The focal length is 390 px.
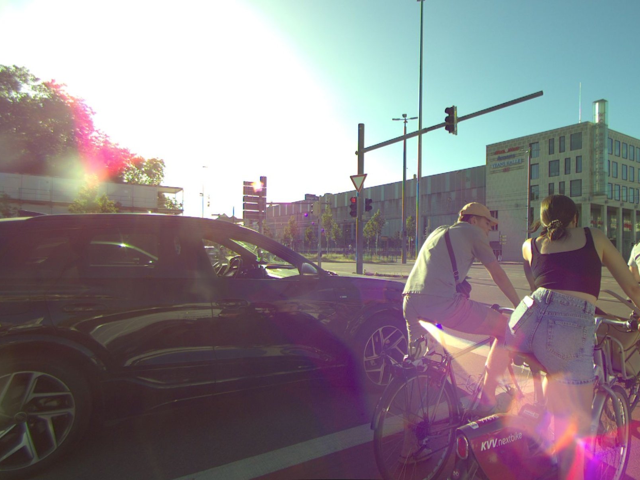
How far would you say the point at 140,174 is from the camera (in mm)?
72217

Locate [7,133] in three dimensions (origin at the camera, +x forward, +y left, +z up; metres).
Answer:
(46.88, 35.46, 11.61)

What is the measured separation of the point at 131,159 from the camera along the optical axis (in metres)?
67.0

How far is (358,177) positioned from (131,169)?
2566 inches

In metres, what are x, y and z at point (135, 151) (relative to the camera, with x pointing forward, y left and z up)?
(67.57, 30.73, 14.28)

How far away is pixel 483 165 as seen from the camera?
240ft

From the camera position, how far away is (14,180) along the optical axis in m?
40.8

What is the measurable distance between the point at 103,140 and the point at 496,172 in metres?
62.6

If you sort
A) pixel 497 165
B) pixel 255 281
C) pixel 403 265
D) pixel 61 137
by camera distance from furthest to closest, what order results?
1. pixel 497 165
2. pixel 61 137
3. pixel 255 281
4. pixel 403 265

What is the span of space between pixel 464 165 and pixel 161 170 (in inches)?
2192

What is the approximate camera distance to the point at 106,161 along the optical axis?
5442 cm

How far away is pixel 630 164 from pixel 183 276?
276 feet

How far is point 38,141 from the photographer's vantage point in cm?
4678

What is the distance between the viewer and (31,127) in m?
46.1

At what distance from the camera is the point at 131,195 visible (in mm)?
45581

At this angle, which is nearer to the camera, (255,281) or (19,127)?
(255,281)

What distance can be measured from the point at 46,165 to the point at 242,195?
29233 mm

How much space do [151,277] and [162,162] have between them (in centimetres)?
7013

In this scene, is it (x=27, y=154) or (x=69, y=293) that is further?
(x=27, y=154)

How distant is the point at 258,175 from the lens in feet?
110

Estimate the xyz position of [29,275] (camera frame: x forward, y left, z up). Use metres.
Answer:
(2.62, 1.85, -0.22)

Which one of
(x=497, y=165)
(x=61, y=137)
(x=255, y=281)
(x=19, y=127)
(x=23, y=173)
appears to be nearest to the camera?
(x=255, y=281)

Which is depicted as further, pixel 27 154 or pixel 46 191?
pixel 27 154
